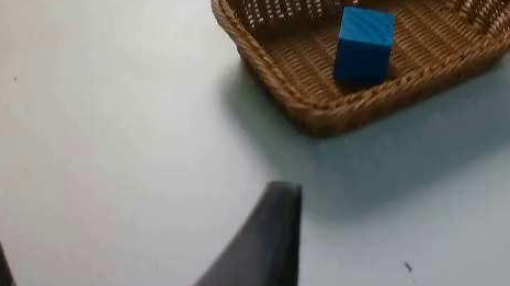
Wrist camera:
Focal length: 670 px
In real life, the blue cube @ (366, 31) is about 2.8 inches long.
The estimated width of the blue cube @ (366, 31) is 1.9 inches.
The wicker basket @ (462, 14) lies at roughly 29.4 inches from the camera.
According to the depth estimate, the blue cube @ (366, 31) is 24.3 inches from the camera.
